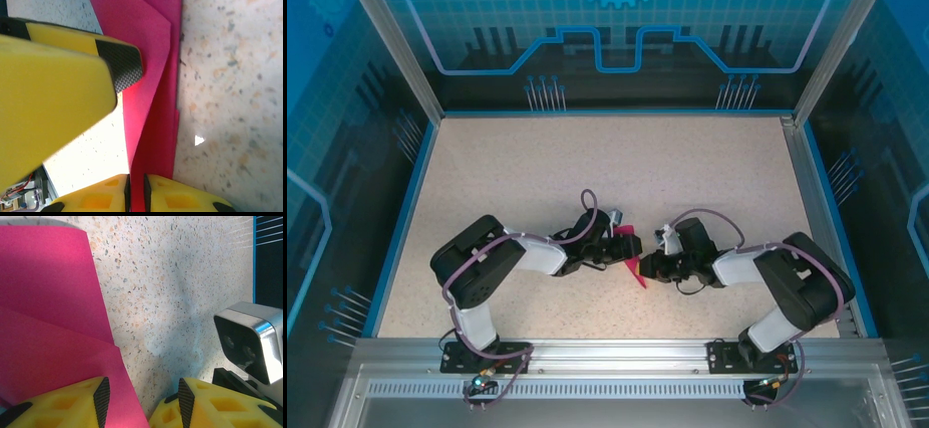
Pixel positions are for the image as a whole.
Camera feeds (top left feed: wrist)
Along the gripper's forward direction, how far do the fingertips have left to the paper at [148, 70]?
Approx. 0.020 metres.
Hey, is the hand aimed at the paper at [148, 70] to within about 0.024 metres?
no
